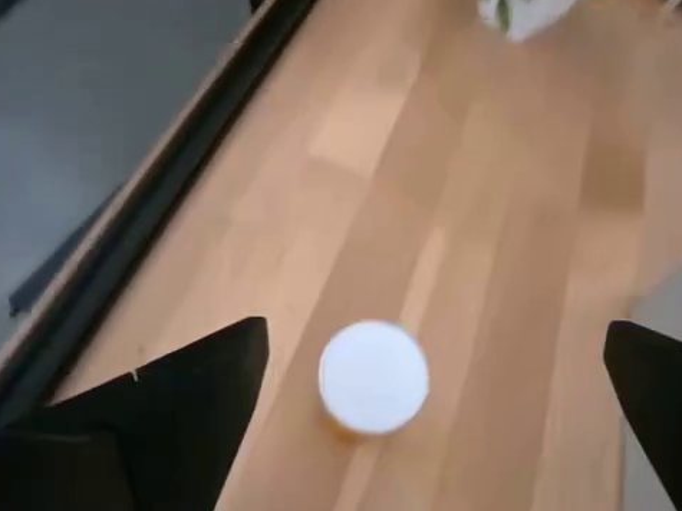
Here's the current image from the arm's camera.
Between the point at (276, 349) and the point at (356, 396), the more distant from the lens is the point at (276, 349).
Seen from the camera, the point at (213, 485) lies at a depth of 3.4 inches.
Given the point at (635, 263) and the point at (441, 66), the farther one from the lens is the point at (441, 66).
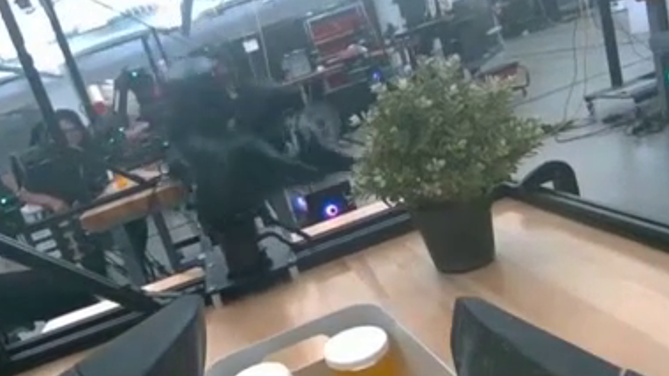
Between the point at (431, 133) and the point at (569, 212), the more distant from the lens is the point at (569, 212).
Seen from the camera, the point at (237, 221) lies at a depth of 28.9 inches.
Given the point at (276, 233) and the point at (622, 136), the farther one from the lens is the point at (622, 136).
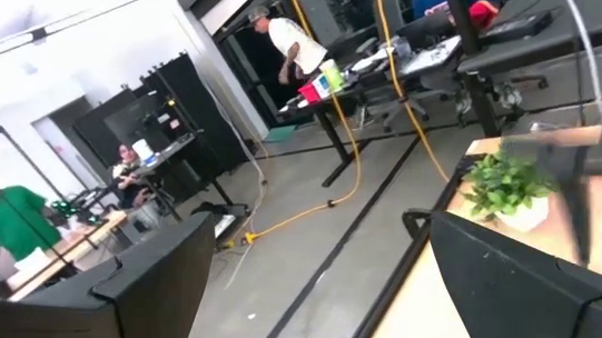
Between the point at (372, 268) and the point at (238, 55), the more distant from the lens is the point at (238, 55).
Seen from the camera, the point at (183, 92) lies at a depth of 176.2 inches.
Given the point at (451, 78) and the point at (264, 72), the farther one from the lens is the point at (264, 72).
